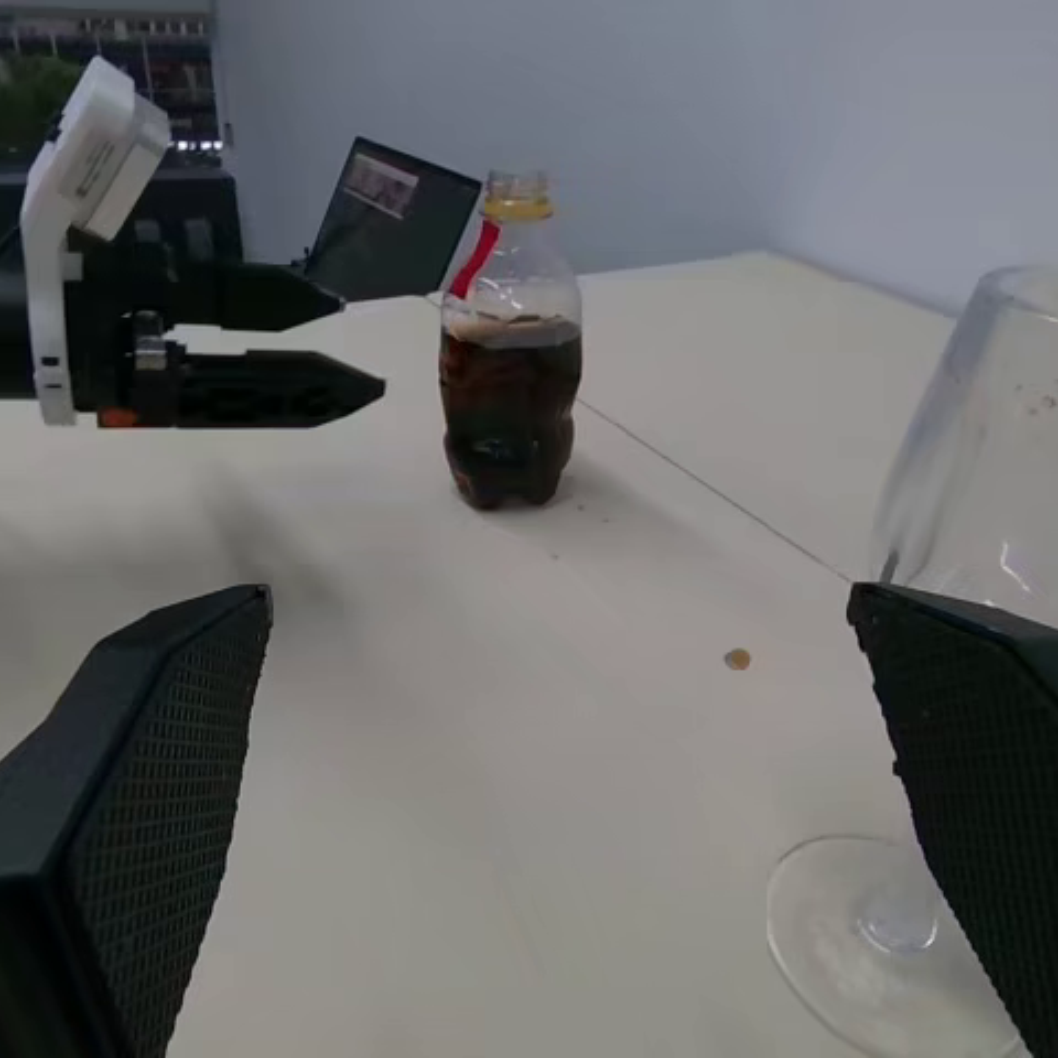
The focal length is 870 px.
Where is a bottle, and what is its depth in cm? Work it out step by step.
Pixel: (512, 309)
Edges: (510, 175), (510, 499)
Size in pixels = 499 - 175 = 324 px
Physical size ≈ 14.4 cm
Depth = focal length * physical size / size in pixels = 870 * 14.4 / 324 = 38.7 cm
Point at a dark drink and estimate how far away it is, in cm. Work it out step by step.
Pixel: (512, 375)
Edges: (510, 322), (510, 497)
Size in pixels = 497 - 322 = 175 px
Physical size ≈ 8.2 cm
Depth = focal length * physical size / size in pixels = 870 * 8.2 / 175 = 40.8 cm
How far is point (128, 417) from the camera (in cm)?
31.0
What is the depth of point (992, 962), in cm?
7.6
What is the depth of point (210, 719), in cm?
8.2
